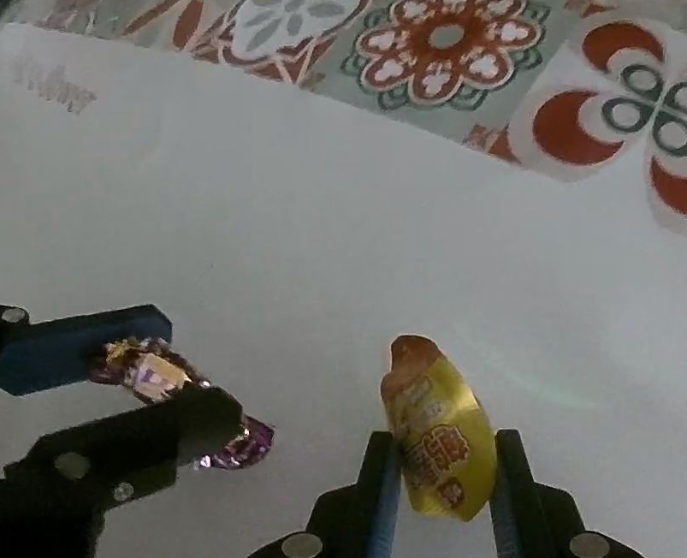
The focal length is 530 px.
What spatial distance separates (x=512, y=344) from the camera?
0.464 ft

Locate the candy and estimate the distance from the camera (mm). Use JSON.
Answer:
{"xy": [150, 372], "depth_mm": 127}

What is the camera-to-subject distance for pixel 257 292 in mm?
176

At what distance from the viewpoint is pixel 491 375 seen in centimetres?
14.0

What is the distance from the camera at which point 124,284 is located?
0.20m

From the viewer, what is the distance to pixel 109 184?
0.23 metres

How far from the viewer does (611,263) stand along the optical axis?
0.462 feet

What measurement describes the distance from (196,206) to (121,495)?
130 mm

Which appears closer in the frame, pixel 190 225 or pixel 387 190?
pixel 387 190

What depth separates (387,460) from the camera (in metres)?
0.10

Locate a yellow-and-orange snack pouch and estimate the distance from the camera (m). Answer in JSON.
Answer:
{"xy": [436, 435], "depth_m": 0.102}

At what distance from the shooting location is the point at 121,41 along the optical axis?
29.3 cm

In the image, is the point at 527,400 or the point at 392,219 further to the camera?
the point at 392,219

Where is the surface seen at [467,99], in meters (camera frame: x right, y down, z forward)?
(0.043, -0.066, 0.182)

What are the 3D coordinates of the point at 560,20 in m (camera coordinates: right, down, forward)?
(0.085, -0.109, 0.187)

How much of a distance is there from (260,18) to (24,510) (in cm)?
24.5

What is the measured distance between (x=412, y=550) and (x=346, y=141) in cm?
14.0

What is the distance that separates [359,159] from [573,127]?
2.99 inches
